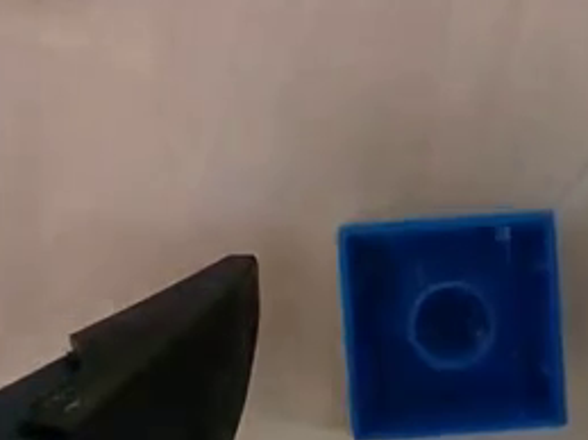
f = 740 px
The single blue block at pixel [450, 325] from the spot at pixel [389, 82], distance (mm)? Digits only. 43
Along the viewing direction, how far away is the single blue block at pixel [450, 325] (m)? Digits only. 0.105
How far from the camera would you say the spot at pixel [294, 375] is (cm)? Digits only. 13.0
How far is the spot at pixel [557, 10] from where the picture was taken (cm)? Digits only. 11.9
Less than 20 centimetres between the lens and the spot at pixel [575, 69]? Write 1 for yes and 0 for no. 1
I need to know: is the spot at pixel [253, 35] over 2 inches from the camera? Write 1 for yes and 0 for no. 1
